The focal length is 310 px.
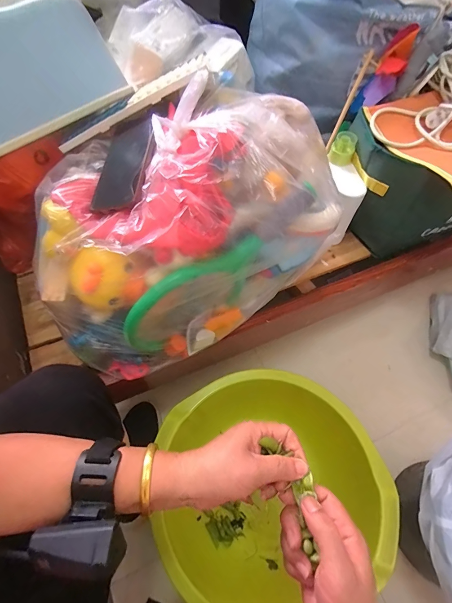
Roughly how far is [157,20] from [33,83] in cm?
46.9

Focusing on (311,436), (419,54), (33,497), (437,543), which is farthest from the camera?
(311,436)

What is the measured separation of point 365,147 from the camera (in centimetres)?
61.4

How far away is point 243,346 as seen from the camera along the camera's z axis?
728 mm

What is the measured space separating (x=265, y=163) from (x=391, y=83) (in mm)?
474

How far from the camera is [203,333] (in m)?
0.537

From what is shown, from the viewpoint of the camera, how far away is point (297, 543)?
272 mm

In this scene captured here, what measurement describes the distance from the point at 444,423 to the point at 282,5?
3.281 feet

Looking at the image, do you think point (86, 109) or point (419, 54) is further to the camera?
point (419, 54)

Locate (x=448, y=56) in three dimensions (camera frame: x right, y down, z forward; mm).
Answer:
(455, -502, 642)

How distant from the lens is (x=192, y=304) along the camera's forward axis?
1.531ft

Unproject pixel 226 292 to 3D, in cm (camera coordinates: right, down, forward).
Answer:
(0.1, -1.5, 49.7)

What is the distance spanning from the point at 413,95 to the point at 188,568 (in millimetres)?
1067

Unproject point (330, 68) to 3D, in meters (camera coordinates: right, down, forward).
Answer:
(0.223, -0.494, 0.665)

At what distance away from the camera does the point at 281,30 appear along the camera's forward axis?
682 mm

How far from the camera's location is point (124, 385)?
26.09 inches

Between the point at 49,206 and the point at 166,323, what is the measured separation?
8.68 inches

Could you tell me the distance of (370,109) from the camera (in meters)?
0.631

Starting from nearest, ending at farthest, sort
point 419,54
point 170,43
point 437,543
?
point 437,543 < point 419,54 < point 170,43

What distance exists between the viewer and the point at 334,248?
0.747m

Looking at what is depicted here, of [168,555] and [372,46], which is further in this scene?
[372,46]

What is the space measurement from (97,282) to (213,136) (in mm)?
229

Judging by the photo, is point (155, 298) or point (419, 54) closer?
point (155, 298)
